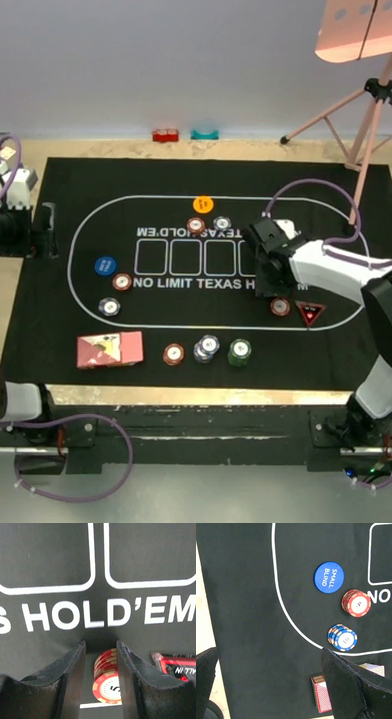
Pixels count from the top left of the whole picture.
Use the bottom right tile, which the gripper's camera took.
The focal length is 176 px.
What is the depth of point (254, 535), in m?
0.252
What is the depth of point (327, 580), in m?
0.277
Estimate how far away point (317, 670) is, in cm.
32.2
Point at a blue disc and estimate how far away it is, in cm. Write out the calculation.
Pixel: (328, 577)
Edge pixels: (329, 561), (329, 593)
Apparent size = 593 - 561 = 32 px
True size ≈ 4.9 cm
Depth = focal length * true size / apparent size = 176 * 4.9 / 32 = 27.0 cm
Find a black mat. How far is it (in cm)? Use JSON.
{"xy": [242, 584], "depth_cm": 26.8}
